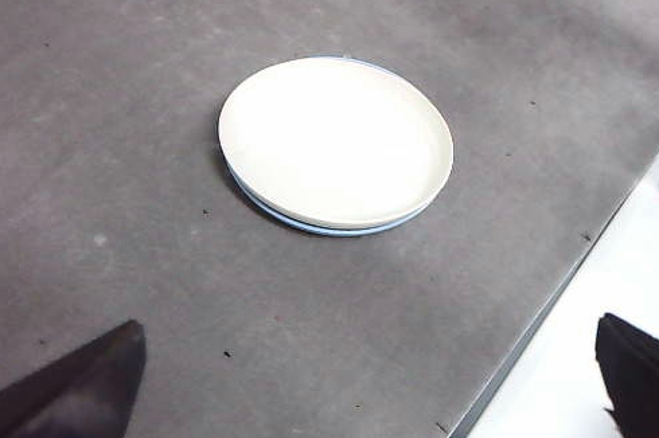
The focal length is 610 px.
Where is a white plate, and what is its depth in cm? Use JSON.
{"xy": [331, 139], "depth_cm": 55.2}
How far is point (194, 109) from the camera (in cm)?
56.0
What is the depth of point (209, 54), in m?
0.605
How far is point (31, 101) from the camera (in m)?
0.537
